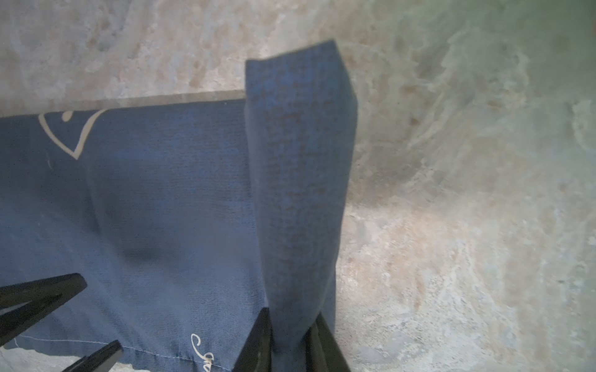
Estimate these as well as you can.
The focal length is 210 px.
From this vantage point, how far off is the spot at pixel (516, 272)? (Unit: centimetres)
about 13.6 centimetres
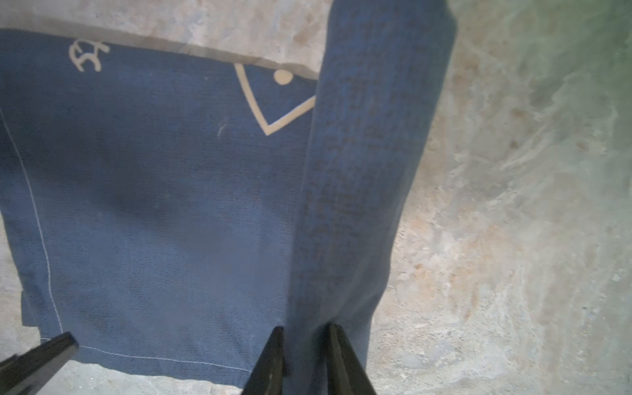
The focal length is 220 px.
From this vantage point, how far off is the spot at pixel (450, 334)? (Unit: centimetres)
about 17.9 centimetres
